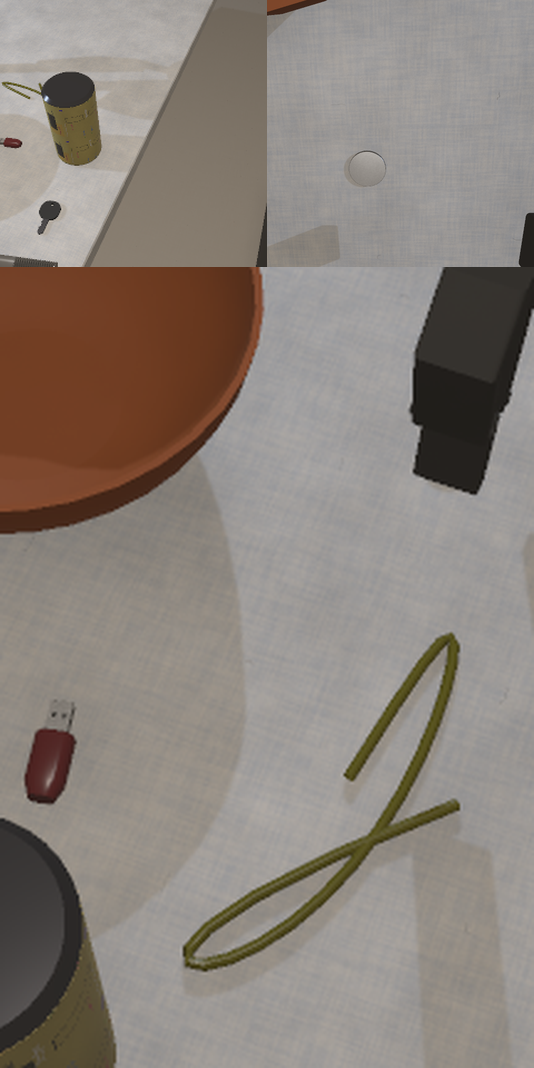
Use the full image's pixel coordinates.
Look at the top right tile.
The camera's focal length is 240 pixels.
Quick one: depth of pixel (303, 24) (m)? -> About 0.125 metres.
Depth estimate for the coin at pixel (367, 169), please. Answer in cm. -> About 14.1 centimetres.
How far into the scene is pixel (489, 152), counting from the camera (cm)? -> About 14.4 centimetres.
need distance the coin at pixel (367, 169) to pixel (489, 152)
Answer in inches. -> About 2.8 inches.
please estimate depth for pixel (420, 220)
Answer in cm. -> About 15.2 centimetres.
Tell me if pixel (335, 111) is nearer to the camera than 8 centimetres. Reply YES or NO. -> NO.
